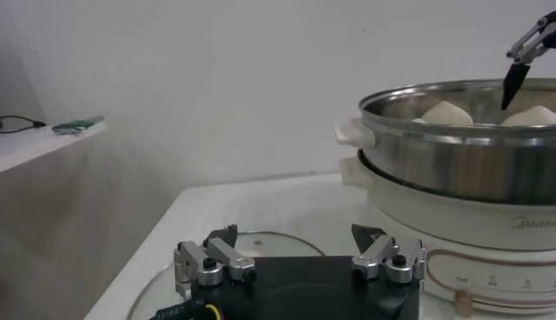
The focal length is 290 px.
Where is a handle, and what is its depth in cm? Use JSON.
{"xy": [354, 135], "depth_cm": 35.5}
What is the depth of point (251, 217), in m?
0.572
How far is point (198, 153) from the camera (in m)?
0.722
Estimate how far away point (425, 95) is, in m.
0.467
